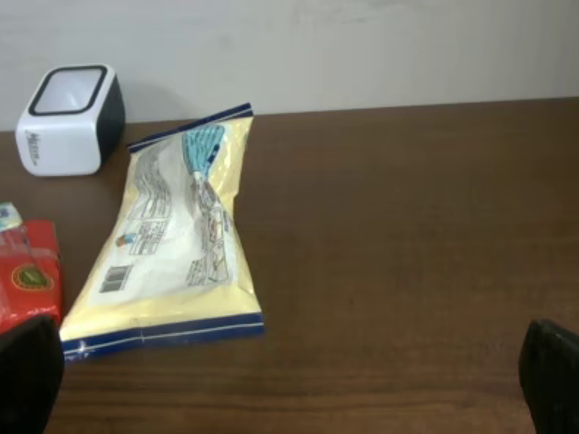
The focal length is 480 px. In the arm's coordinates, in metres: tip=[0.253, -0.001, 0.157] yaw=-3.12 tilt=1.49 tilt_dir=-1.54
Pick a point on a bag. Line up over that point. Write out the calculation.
Bag: pixel (167, 292)
Spot straight below the gripper: below the image
Error right in the image: about -0.092 m
Error up in the image: about 0.167 m
Image right, in the arm's axes = (cos(yaw), sin(yaw)) = (cos(-3.12), sin(-3.12)) = (-1.000, -0.022)
Image up, in the arm's axes = (-sin(yaw), cos(yaw)) = (0.022, -1.000)
Move = error right * image right + error up * image up = -0.092 * (-1.000, -0.022) + 0.167 * (0.022, -1.000) = (0.096, -0.165) m
Target = tip + move = (0.253, -0.001) + (0.096, -0.165) = (0.349, -0.166) m
Length of the move = sqrt(0.096^2 + (-0.165)^2) = 0.191 m
Lined up before the move (within 0.02 m)? 0.191 >= 0.02, so no
